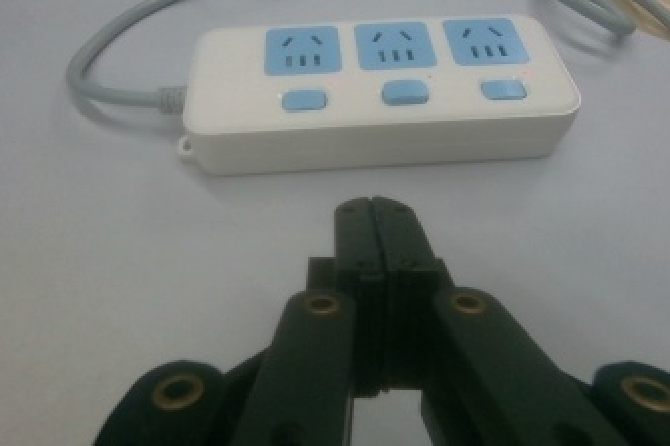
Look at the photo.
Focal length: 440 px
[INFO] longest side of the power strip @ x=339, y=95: 16.6 cm
